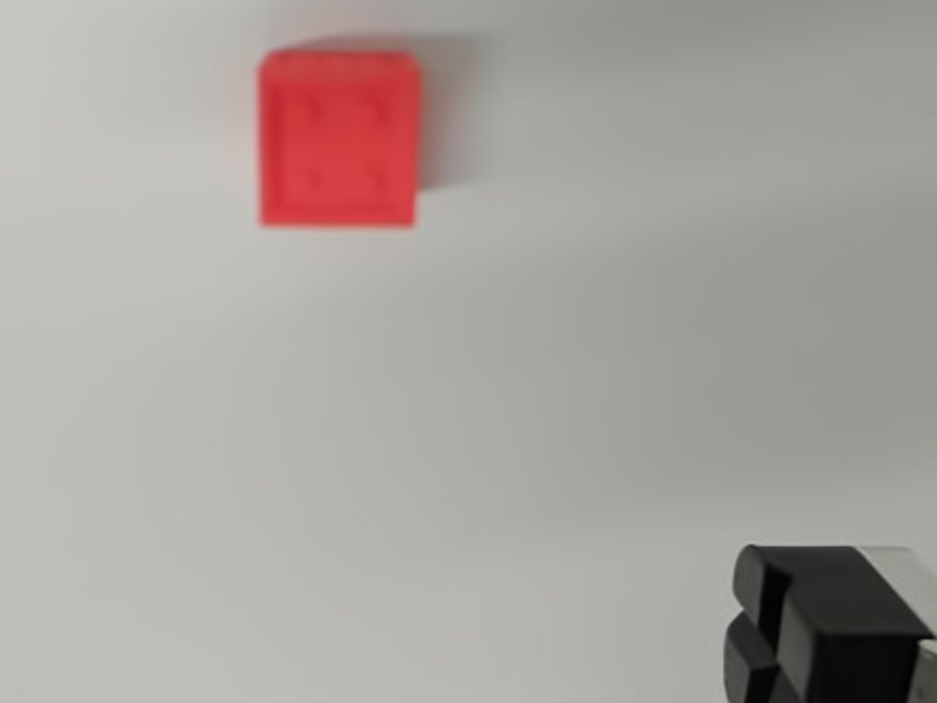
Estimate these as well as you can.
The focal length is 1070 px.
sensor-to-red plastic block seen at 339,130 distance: 35.5 cm.
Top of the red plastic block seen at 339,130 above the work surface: 5.1 cm.
